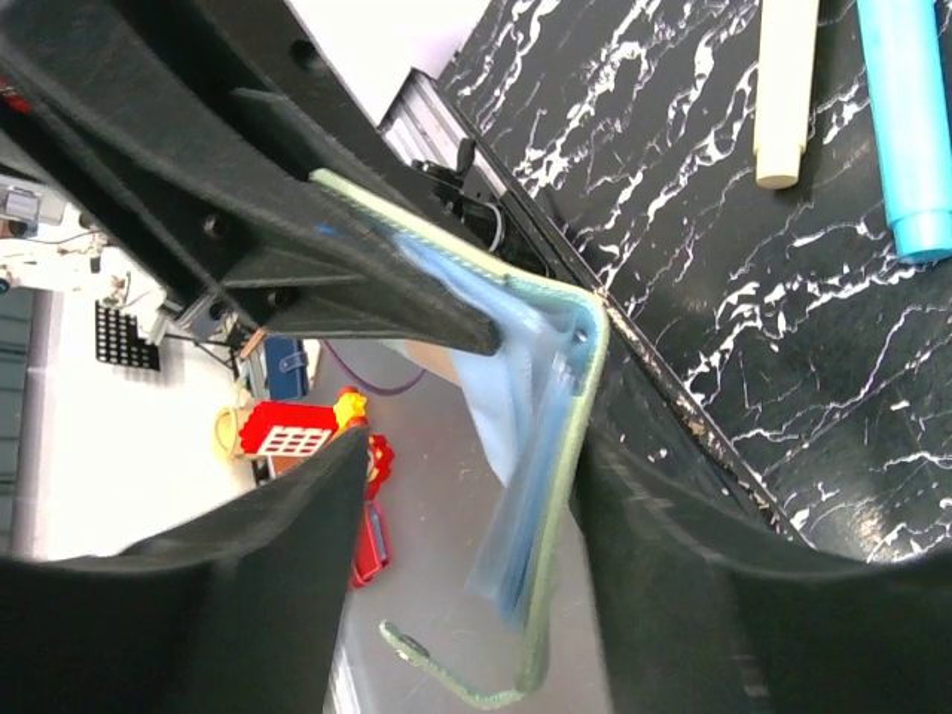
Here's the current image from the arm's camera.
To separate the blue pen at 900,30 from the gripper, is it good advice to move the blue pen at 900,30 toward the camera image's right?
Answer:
yes
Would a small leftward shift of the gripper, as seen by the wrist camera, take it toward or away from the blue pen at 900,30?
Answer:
away from
